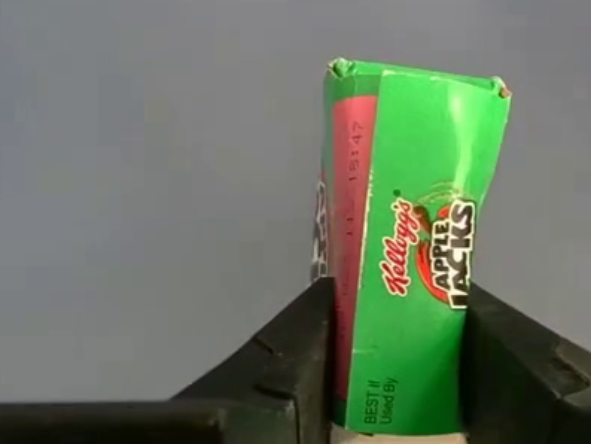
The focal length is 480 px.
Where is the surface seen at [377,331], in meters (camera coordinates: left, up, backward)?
(-0.015, -0.020, -0.086)

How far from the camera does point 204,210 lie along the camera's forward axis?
0.26 meters

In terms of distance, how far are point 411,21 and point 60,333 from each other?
0.812 feet

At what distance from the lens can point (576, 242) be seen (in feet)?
0.78

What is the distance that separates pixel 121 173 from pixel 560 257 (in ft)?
0.77

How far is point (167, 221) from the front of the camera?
26.2cm

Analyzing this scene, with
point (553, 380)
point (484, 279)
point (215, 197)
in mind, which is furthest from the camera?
point (215, 197)

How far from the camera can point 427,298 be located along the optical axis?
0.09 meters

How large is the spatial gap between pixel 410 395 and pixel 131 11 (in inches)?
10.66

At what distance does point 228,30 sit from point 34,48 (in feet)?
0.35

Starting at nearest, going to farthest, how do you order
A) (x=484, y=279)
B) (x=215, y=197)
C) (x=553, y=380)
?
1. (x=553, y=380)
2. (x=484, y=279)
3. (x=215, y=197)

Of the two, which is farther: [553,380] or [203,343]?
[203,343]

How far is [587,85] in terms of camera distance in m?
0.25

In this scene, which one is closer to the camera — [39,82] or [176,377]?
[176,377]

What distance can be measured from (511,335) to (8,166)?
278mm

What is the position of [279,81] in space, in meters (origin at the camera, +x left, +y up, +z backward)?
(0.008, 0.076, -0.267)

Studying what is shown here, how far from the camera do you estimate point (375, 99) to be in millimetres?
91

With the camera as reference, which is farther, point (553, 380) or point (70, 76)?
point (70, 76)

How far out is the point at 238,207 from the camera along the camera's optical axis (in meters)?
0.26

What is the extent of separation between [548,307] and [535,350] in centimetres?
19.5

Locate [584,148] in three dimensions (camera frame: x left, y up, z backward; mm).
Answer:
(-156, 40, -245)

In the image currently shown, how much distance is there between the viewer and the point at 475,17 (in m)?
0.26

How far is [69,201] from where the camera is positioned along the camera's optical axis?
10.58 inches
